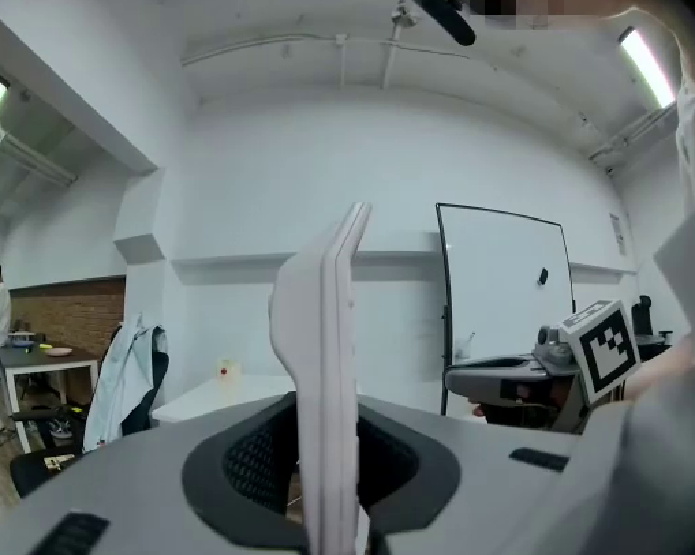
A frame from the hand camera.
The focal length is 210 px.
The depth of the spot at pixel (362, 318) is 50 in.
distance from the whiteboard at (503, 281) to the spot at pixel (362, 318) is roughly 34 in
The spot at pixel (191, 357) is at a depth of 43 in.
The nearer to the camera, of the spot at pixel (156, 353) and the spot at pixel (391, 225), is the spot at pixel (156, 353).
